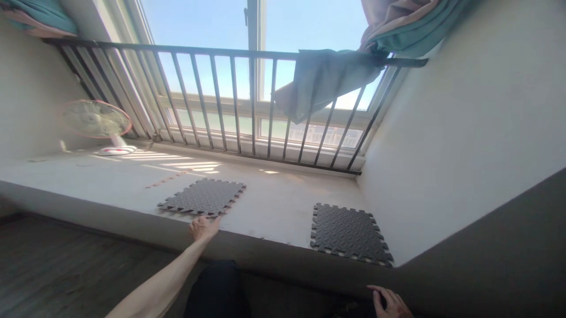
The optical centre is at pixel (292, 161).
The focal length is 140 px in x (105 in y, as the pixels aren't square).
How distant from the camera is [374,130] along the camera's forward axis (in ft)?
3.011

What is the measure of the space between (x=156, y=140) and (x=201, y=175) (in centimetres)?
74.3

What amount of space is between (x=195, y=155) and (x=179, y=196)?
69.2 cm

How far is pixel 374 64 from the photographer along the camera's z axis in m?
0.669

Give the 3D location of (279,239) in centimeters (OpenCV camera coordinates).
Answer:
(-5.0, 41.2, 54.7)

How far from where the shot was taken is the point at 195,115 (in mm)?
2125

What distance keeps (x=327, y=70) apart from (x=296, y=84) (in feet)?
0.572

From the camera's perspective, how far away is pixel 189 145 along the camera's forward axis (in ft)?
3.818

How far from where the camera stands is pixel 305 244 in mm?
536

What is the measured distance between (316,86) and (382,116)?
47.2cm

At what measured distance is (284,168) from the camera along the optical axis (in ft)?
3.626

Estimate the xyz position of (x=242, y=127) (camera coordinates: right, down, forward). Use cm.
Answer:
(-101.0, -92.9, 282.2)

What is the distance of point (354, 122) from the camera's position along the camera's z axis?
96.0cm

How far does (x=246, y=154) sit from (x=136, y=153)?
1002mm

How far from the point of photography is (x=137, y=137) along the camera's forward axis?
4.137ft

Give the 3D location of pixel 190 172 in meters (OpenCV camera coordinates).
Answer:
(-0.721, 0.107, 0.969)

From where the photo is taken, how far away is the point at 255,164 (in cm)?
115.5
